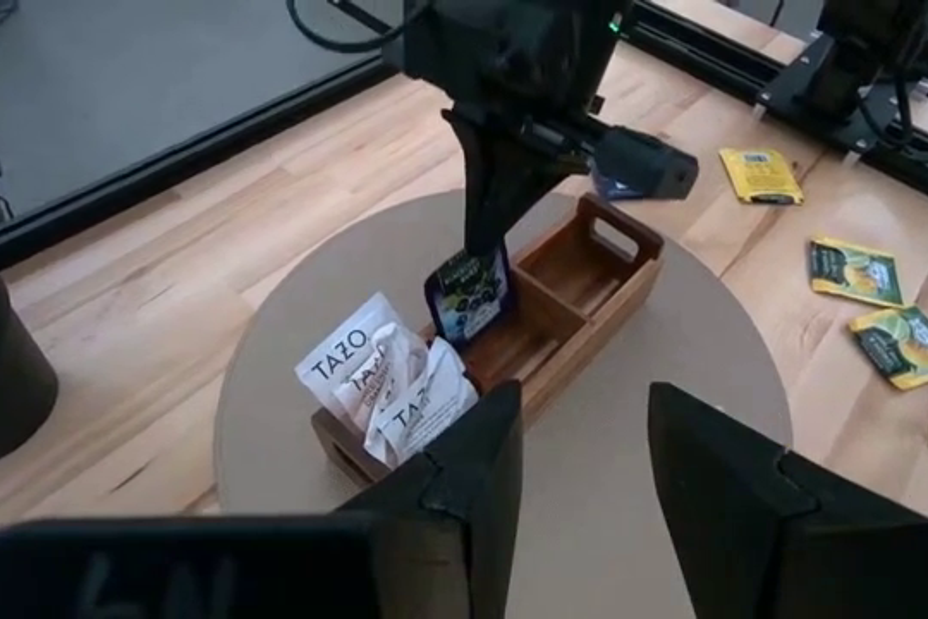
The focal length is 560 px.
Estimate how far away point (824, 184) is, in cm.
54.4
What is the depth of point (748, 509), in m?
0.065
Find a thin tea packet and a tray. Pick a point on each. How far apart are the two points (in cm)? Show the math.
Thin tea packet: at (854, 274), depth ≈ 47.3 cm
Tray: at (585, 269), depth ≈ 43.2 cm
Gap in the image plane ≈ 23.4 cm
Depth gap = 47.3 - 43.2 = 4.1 cm
Straight-line distance = sqrt(gap in the image plane^2 + depth gap^2) = sqrt(23.4^2 + 4.1^2) = 23.8 cm
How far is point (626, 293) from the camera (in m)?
0.375
